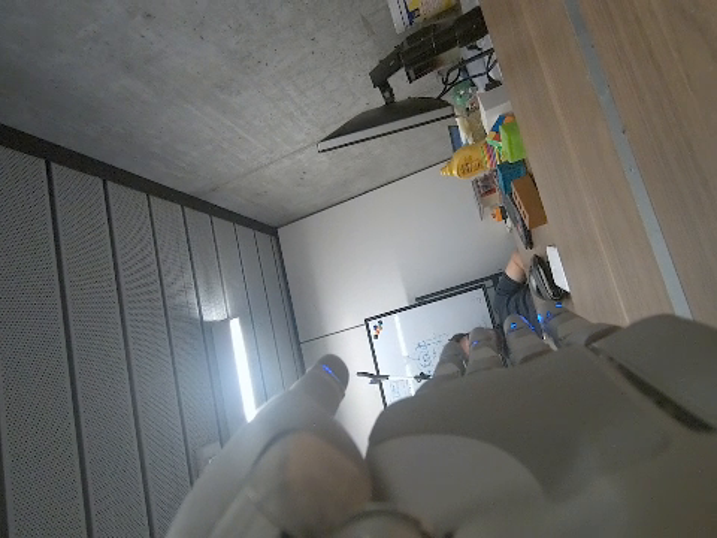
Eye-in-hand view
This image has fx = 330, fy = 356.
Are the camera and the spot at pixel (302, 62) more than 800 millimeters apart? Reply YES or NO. YES.
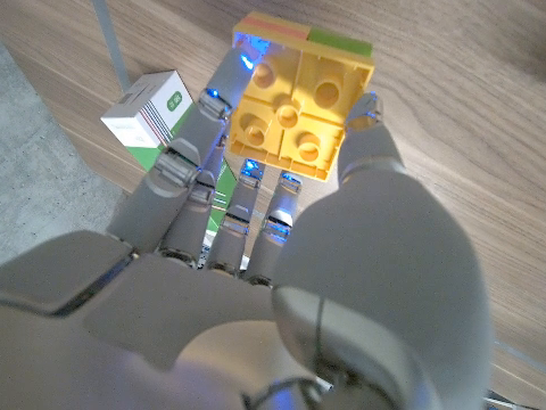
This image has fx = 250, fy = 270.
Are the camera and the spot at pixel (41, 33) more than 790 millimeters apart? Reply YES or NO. NO.
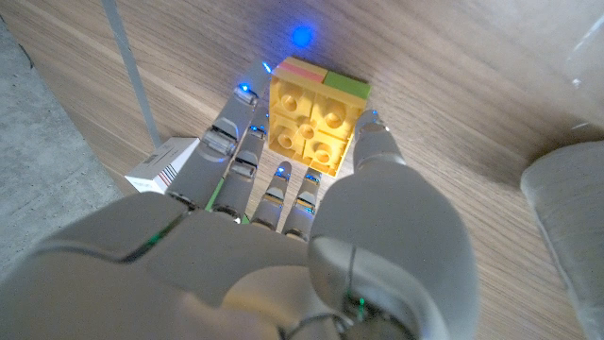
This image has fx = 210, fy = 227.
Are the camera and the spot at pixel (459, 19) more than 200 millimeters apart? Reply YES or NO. NO.
